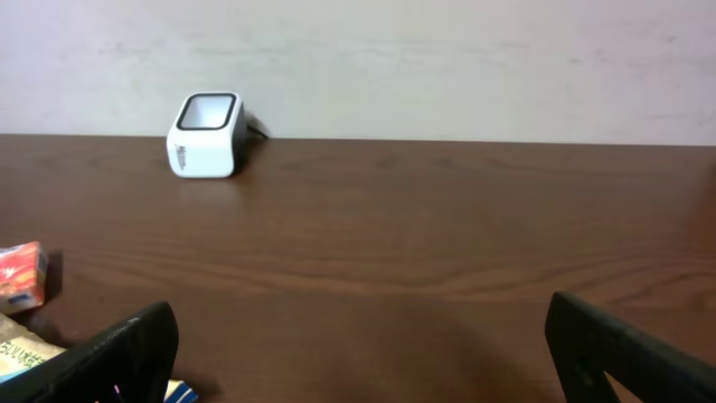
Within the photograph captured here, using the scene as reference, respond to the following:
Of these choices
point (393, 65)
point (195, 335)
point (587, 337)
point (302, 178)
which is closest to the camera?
point (587, 337)

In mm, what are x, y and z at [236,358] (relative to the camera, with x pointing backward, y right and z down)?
(-266, -87, 117)

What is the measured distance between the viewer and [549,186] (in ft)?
1.544

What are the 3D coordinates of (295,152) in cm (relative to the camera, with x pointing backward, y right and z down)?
(-56.7, -9.2, -7.4)

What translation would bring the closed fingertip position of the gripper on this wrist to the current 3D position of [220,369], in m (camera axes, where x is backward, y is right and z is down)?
(-0.163, -0.096, 0.087)

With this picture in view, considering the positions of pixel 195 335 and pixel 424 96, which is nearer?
pixel 195 335

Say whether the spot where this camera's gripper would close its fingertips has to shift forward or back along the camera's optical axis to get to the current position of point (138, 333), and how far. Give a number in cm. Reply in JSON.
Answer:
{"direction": "back", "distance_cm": 2.0}

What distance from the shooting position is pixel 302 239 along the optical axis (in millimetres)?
385

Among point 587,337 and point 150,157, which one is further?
point 150,157

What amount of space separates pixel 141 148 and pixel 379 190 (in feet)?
1.334

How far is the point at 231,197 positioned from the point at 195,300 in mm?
169

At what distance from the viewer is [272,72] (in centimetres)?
55.9

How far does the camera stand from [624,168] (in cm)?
51.1

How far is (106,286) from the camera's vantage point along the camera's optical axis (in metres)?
0.329

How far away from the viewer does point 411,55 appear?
531 millimetres

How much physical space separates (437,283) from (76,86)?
0.655 m

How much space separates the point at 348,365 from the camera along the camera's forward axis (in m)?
0.261

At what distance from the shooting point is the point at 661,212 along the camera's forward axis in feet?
1.375

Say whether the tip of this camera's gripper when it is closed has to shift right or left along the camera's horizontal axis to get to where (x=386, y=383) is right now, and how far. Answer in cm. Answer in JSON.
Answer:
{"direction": "right", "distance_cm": 2.2}

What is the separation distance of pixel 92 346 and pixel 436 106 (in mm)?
559

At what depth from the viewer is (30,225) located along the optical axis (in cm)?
41.1

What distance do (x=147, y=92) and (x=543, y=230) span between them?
61.7cm

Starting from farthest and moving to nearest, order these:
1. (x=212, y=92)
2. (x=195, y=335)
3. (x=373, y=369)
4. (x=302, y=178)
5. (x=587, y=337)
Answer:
(x=212, y=92) → (x=302, y=178) → (x=195, y=335) → (x=373, y=369) → (x=587, y=337)

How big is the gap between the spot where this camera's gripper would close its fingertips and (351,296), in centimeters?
22.7

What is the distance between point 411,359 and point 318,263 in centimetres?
12.9

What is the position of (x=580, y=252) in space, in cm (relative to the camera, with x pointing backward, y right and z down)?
(-36.1, 22.6, 5.3)
